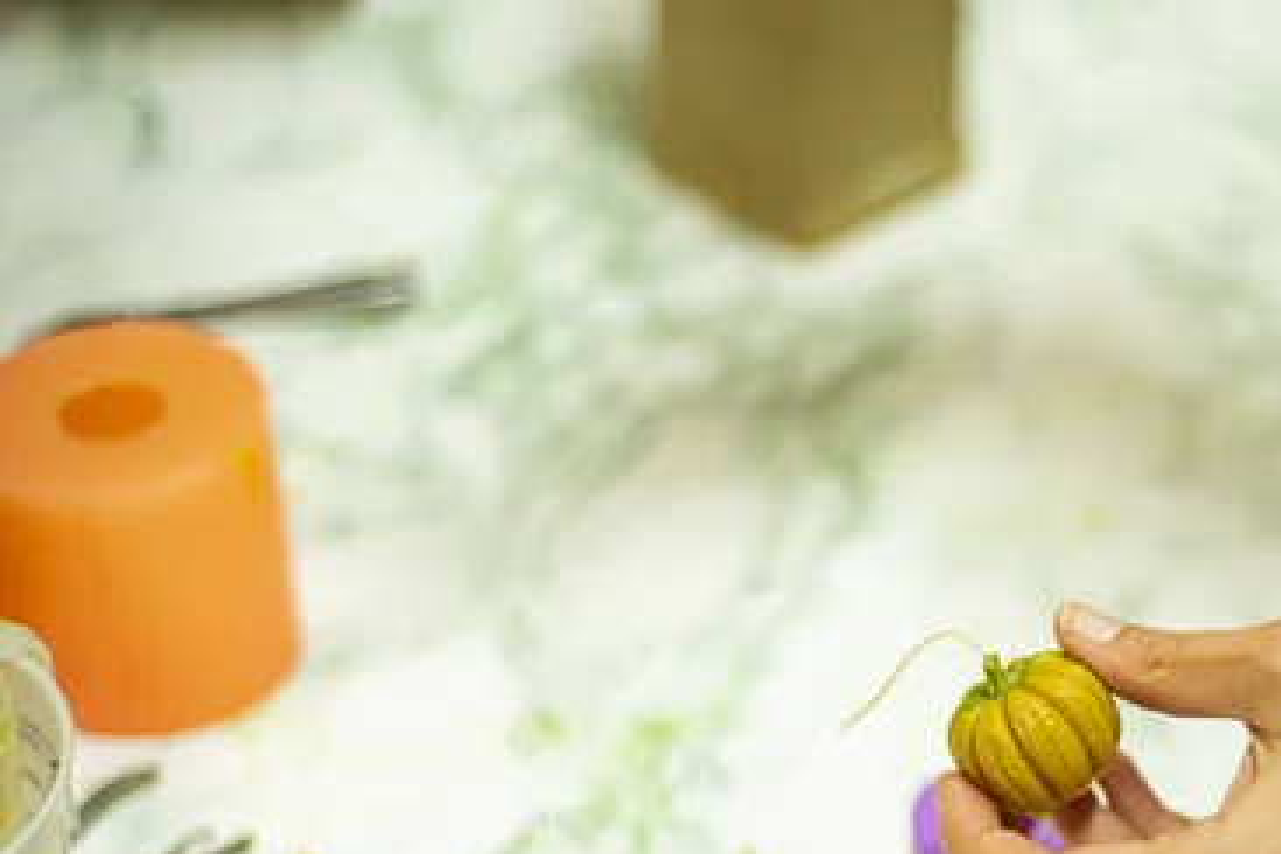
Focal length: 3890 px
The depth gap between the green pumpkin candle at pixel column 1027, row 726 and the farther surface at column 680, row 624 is 171 millimetres.
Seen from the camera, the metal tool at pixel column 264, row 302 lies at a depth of 1152 millimetres.
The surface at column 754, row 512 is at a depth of 1126 millimetres.
